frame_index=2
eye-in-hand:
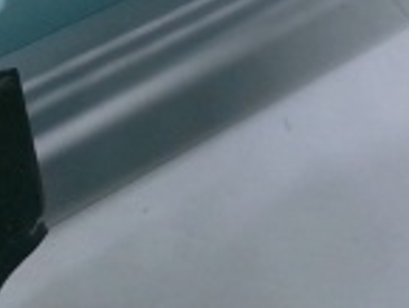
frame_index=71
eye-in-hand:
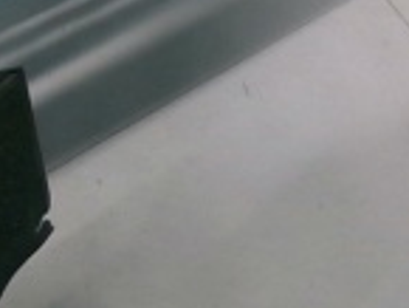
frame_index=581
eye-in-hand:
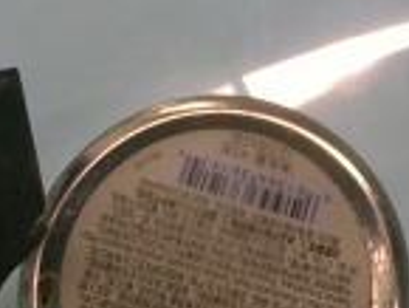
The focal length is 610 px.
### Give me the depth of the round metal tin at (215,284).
Depth: 108 mm.

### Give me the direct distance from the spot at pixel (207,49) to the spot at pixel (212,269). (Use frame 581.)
Roughly 56 mm.

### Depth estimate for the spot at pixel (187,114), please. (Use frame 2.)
The depth is 142 mm.

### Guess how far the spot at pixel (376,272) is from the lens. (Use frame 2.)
It's 127 mm away.

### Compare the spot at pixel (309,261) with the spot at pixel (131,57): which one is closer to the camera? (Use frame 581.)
Pretty sure it's the spot at pixel (309,261).

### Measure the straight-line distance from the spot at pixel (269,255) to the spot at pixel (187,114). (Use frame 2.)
About 37 mm apart.

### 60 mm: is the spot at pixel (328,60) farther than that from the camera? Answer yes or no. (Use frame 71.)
Yes.

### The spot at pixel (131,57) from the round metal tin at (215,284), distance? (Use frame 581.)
About 60 mm.

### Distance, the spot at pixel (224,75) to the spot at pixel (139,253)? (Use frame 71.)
I'd say 43 mm.

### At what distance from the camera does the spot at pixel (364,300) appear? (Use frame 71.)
Roughly 121 mm.

